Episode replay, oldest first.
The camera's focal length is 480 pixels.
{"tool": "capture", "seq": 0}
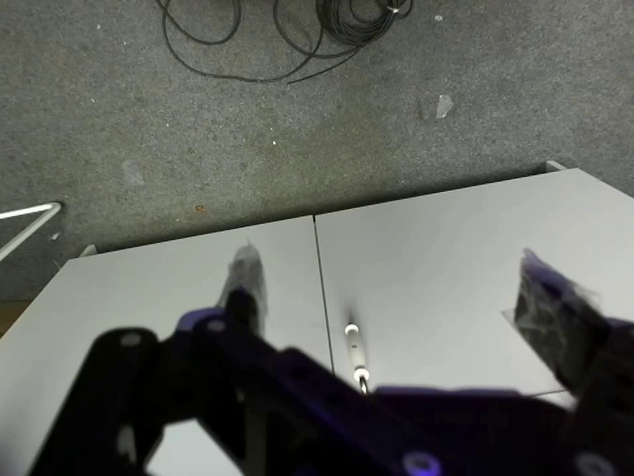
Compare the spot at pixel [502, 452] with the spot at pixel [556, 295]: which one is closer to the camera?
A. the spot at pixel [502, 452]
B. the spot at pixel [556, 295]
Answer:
A
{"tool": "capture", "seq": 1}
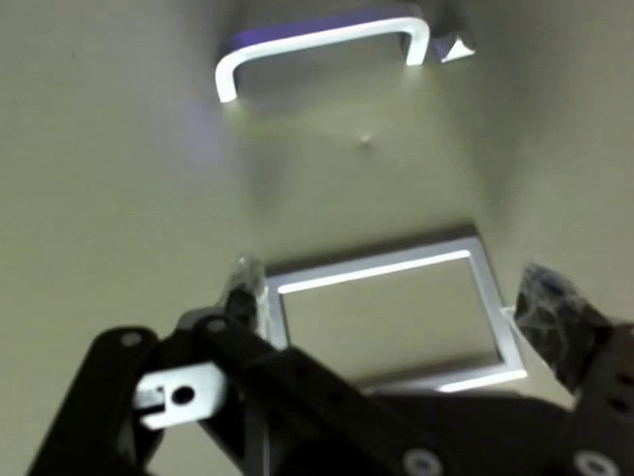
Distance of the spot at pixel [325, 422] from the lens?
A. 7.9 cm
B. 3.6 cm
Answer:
A
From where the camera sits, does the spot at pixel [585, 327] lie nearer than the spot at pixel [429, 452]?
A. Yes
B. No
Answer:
B
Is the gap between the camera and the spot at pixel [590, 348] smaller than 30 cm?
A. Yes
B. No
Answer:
A
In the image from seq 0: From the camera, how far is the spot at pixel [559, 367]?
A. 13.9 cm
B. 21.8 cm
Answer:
A
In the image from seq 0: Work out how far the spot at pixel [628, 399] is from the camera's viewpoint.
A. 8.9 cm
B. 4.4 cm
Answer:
A
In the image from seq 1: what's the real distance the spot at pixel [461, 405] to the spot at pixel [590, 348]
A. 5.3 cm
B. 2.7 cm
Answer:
A
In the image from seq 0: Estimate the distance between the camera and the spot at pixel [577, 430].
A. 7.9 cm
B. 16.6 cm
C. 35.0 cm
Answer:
A
